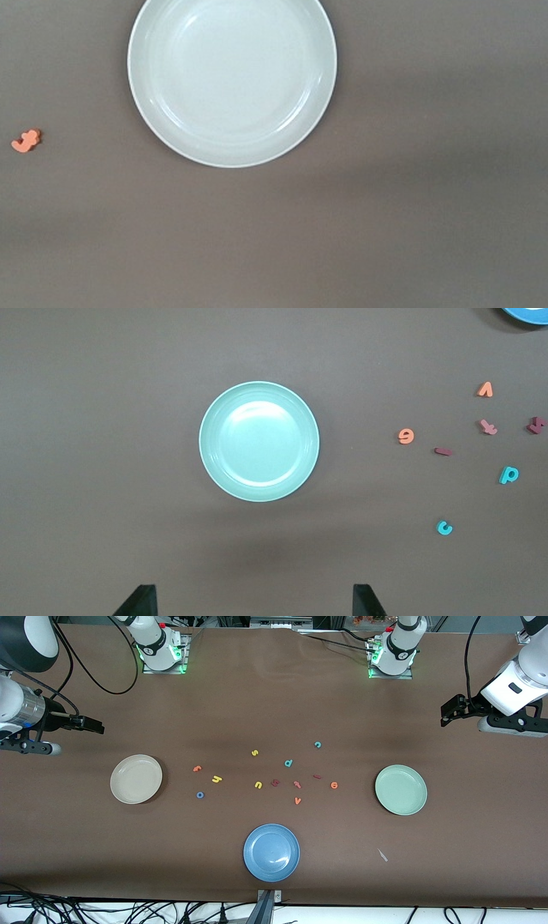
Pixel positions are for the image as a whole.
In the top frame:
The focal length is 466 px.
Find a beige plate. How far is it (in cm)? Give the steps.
Position in the image: (230, 61)
Opposite edges: (127, 61), (336, 61)
Span in the image = 336 - 127 = 209 px
True span ~ 19.7 cm
Depth = focal length * true span / span in the image = 466 * 19.7 / 209 = 43.9 cm
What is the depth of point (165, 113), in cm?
46.7
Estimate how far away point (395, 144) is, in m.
0.488
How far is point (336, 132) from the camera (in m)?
0.484
